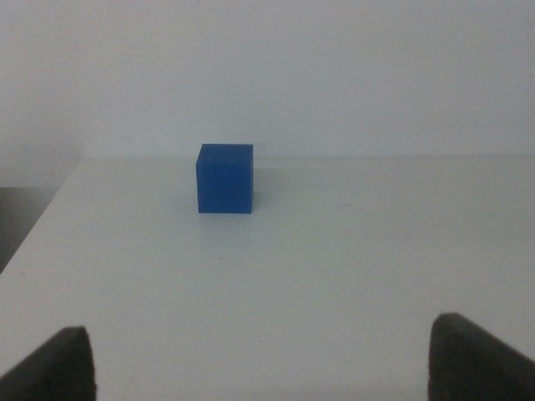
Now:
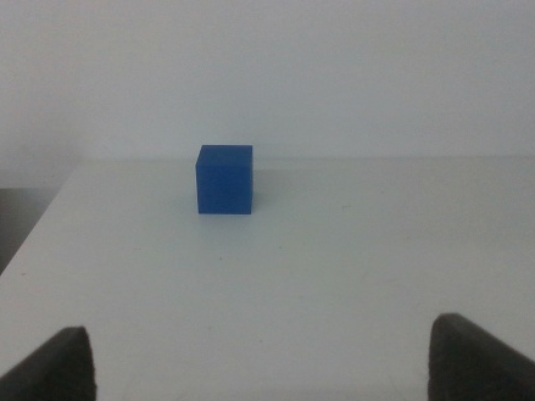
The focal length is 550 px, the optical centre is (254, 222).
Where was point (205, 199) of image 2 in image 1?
[205, 198]
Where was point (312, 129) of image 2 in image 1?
[312, 128]
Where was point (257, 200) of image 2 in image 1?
[258, 199]
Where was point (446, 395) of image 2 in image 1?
on the gripper
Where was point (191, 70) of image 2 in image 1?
[192, 68]
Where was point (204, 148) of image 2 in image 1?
[204, 147]
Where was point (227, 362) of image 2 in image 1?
[227, 362]
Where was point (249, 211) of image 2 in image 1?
[249, 210]
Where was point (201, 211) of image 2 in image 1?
[201, 210]
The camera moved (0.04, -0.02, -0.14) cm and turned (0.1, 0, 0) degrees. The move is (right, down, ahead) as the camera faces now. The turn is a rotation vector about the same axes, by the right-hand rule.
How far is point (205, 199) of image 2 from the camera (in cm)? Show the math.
Same point in image 1: (205, 198)
Lens distortion: small
Without the rotation = (205, 198) rotated by (-0.1, 0, 0) degrees = (205, 199)
Disparity in x = 205 - 205 = 0 px, too small to triangulate
Depth ≈ 52.9 cm
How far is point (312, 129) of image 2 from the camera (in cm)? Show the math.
Same point in image 1: (312, 128)
Lens distortion: small
Without the rotation = (312, 128) rotated by (-0.1, 0, 0) degrees = (312, 129)
Disparity in x = 312 - 312 = 0 px, too small to triangulate
Depth ≈ 64.0 cm
